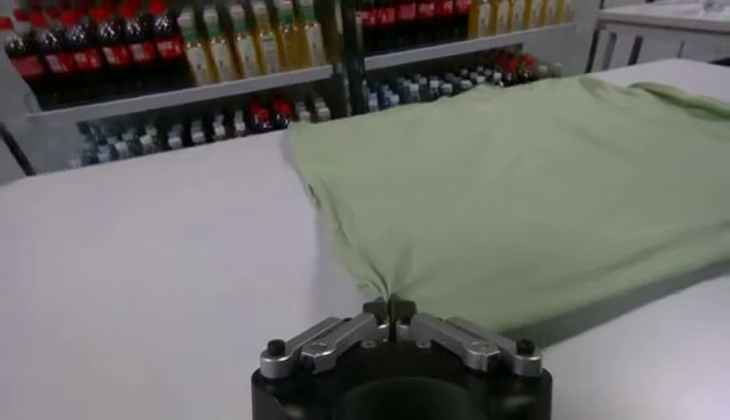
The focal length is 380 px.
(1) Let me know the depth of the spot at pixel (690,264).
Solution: 29.3 cm
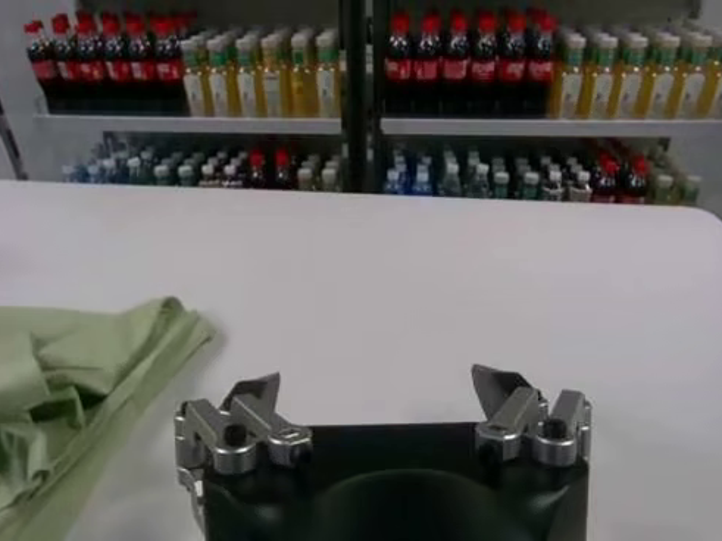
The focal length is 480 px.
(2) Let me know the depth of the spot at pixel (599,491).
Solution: 26.4 cm
